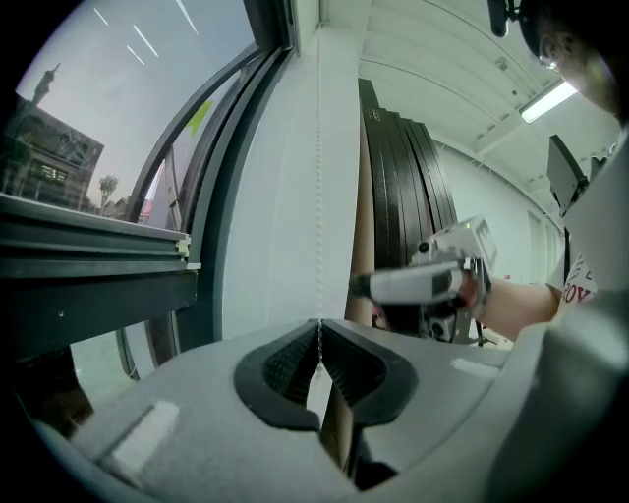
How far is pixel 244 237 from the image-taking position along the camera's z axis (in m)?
0.274

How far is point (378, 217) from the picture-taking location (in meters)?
0.319

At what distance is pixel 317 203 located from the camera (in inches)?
10.78

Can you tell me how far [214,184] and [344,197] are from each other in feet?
0.848

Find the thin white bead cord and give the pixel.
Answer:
(318, 195)

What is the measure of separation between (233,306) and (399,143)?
731 millimetres

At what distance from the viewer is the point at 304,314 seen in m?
0.261

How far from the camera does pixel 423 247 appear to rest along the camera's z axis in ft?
0.573

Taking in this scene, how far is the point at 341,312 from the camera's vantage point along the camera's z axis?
0.263 m

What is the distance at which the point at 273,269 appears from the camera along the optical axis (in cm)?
26.7

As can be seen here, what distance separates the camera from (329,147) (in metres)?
0.281

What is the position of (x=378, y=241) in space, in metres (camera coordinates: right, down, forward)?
(0.141, -0.019, 0.315)

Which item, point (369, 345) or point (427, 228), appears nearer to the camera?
point (369, 345)

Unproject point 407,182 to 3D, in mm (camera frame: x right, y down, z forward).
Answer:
(317, -234, 440)

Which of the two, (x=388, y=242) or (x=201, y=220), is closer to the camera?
(x=201, y=220)

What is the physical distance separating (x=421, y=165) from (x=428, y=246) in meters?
0.485

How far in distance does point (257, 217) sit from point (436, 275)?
28.7 centimetres
